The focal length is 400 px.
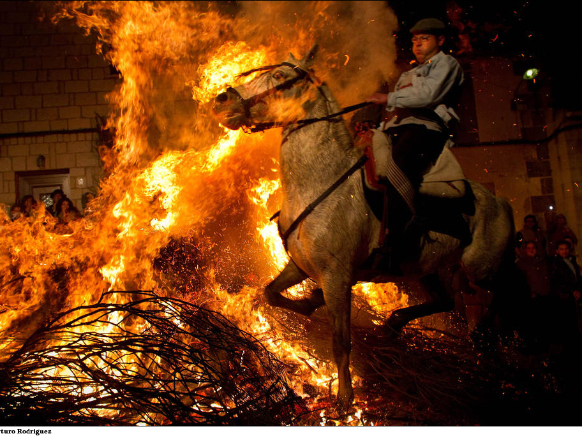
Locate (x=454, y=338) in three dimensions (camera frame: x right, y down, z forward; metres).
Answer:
(1.92, 1.43, 4.74)

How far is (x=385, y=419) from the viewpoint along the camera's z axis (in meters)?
3.41

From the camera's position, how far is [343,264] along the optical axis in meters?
3.31

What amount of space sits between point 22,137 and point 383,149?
26.3 ft

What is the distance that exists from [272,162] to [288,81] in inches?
99.5

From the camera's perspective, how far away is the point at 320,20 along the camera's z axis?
223 inches

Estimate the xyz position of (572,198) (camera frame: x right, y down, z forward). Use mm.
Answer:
(6568, -455, 9387)

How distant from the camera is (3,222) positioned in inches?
248

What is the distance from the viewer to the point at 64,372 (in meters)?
4.22

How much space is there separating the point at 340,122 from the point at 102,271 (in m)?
3.59

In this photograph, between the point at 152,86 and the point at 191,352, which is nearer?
the point at 191,352

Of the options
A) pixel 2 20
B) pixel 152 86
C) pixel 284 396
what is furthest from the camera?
pixel 2 20

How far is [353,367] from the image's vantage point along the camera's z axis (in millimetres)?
4084

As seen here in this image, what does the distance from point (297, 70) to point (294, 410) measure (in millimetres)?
2864

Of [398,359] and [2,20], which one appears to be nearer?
[398,359]

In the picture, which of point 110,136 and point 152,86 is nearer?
point 152,86

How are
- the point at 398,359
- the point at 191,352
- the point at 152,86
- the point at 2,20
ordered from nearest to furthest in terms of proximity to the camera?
1. the point at 191,352
2. the point at 398,359
3. the point at 152,86
4. the point at 2,20

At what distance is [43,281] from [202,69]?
359 centimetres

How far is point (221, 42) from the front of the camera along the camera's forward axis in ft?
18.9

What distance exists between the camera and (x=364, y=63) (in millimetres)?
5915

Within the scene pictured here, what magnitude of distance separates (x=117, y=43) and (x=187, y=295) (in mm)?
4016

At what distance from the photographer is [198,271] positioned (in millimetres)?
5699

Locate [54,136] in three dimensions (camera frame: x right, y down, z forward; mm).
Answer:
(-5008, -1737, 8539)
